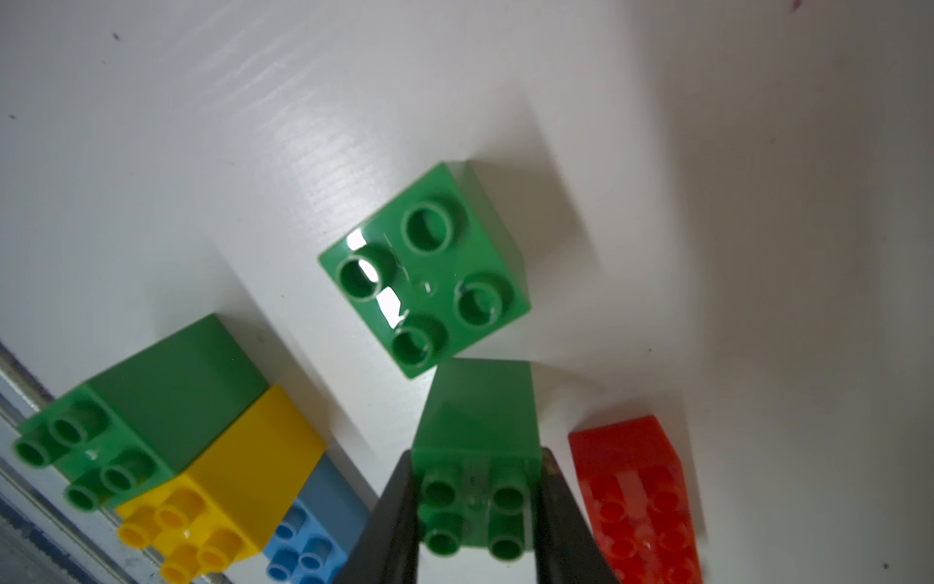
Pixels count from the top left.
If the red lego brick at (630, 475) drifted to the right in the image, would it gain clearance from the small green brick at (478, 447)? -> yes
Which of the small green brick at (478, 447) or the red lego brick at (630, 475) does not have the other one to its right, from the camera's view? -> the red lego brick
Splitting the photo down the middle, which half would be safe to throw away if the yellow brick at (209, 518) is needed, left or right? -> right
